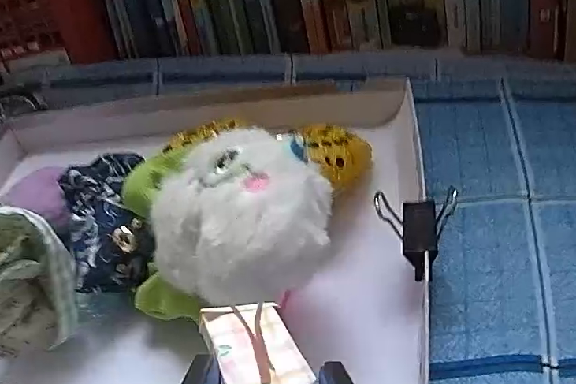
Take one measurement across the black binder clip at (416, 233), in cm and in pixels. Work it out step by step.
Actual span ≈ 3.6 cm
Opposite edges: (415, 202), (419, 280)
Apparent span = √((419 − 415)² + (280 − 202)²) = 78 px
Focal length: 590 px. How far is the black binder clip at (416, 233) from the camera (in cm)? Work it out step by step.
Depth = focal length × actual span / apparent span = 590 × 3.6 / 78 = 27.2 cm
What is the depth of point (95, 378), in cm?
27.1
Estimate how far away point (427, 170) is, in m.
0.335
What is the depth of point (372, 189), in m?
0.326
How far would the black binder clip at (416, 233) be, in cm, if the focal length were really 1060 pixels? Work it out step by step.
Depth = focal length × actual span / apparent span = 1060 × 3.6 / 78 = 48.9 cm
